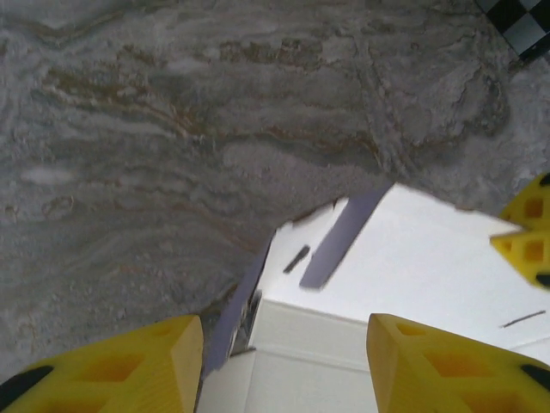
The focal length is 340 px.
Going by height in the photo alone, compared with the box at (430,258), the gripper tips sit lower.
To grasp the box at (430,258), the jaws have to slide right.
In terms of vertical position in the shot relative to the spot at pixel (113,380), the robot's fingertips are further up.
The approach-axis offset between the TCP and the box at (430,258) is 9.7 cm.
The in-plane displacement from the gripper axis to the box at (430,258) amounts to 8.6 cm right and 4.0 cm down.
